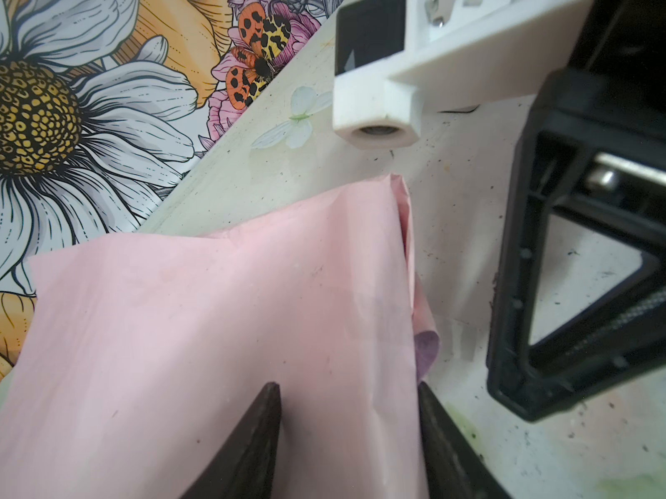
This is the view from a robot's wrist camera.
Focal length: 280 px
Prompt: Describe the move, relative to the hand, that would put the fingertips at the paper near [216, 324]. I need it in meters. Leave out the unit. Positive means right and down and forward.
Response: -0.053, -0.007, +0.028

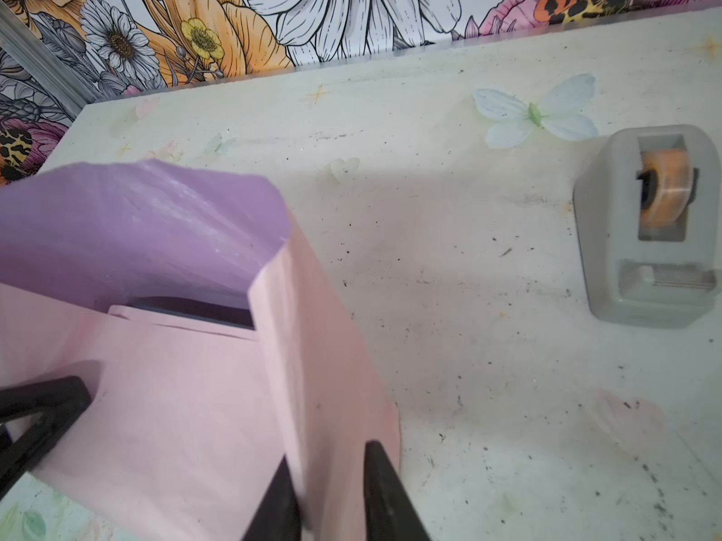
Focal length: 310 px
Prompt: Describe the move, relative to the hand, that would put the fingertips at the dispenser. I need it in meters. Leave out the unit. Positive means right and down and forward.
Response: +0.198, -0.032, +0.122

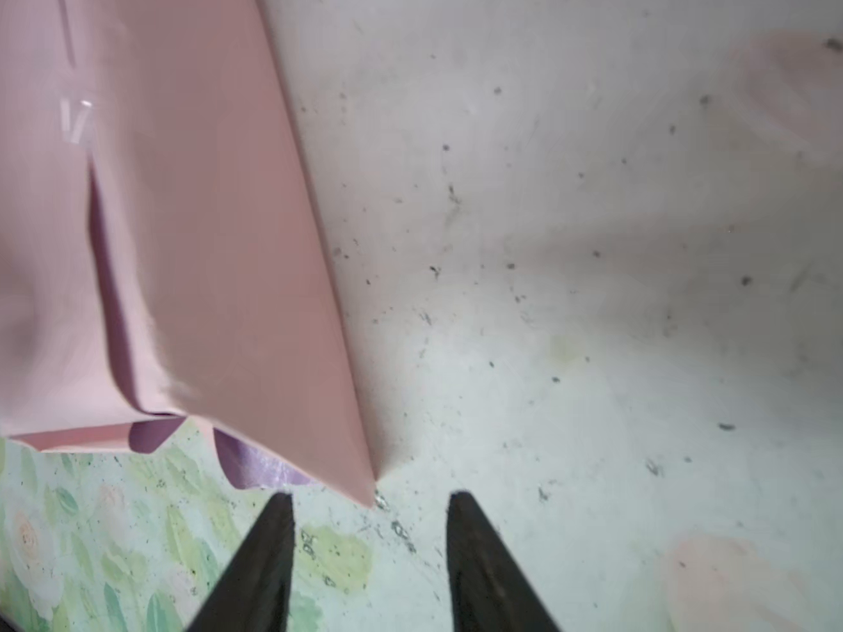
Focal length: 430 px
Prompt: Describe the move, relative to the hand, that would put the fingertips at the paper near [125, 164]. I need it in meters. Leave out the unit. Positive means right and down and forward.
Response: -0.065, -0.059, +0.056

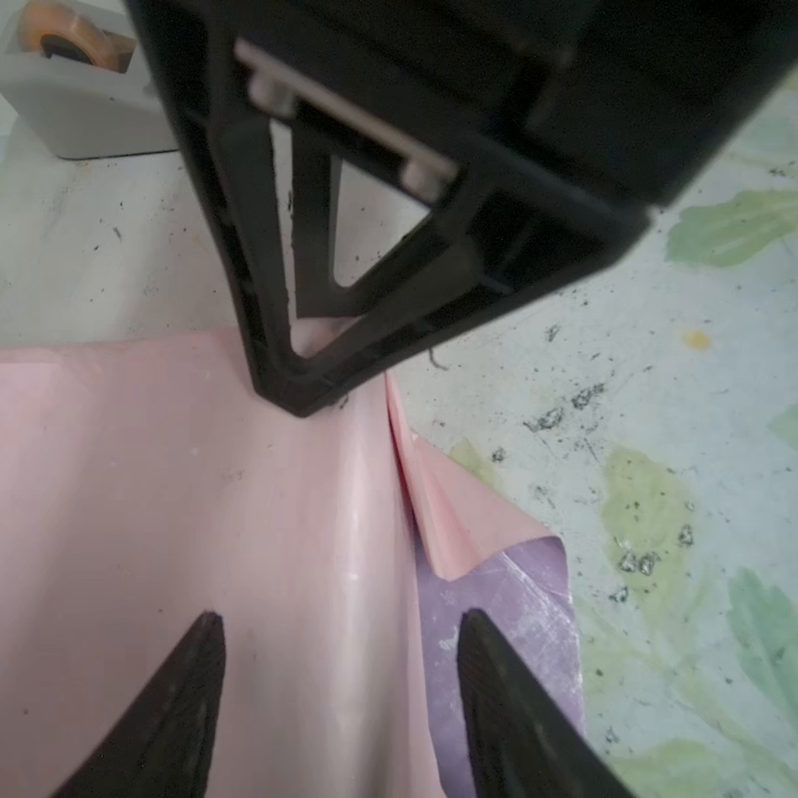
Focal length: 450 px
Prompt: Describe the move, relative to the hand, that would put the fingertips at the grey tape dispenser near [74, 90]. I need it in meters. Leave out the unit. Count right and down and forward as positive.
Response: -0.136, -0.111, +0.211

